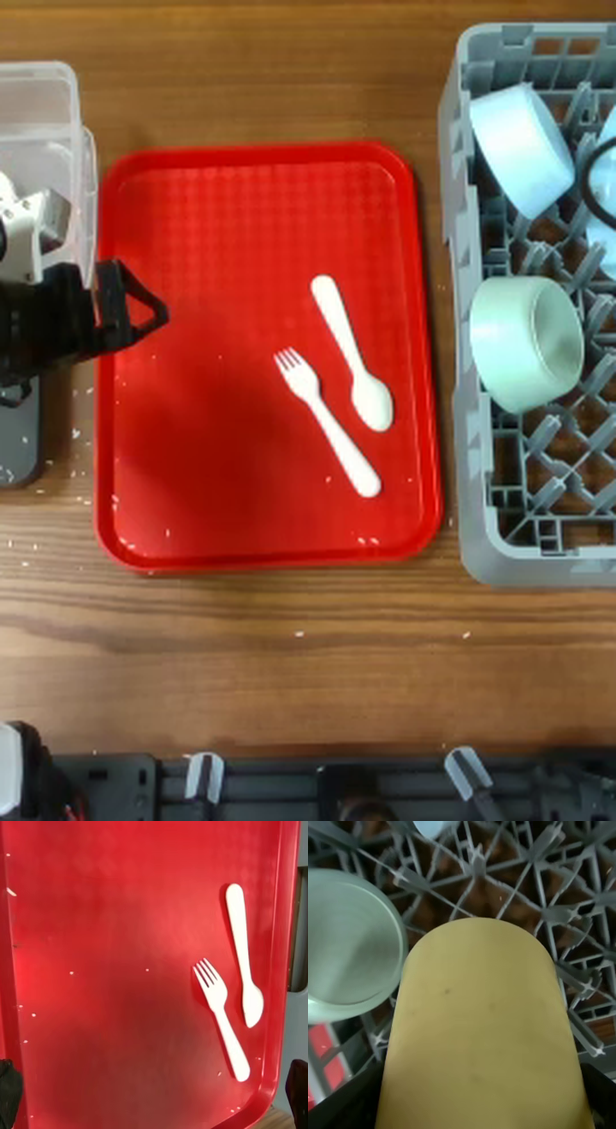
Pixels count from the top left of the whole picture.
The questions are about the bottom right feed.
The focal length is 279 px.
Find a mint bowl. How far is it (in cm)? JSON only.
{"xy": [313, 945], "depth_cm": 16.7}
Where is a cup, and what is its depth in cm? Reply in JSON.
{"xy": [477, 1026], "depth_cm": 7.7}
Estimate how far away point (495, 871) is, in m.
0.256
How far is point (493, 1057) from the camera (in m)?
0.072
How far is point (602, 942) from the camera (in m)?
0.268
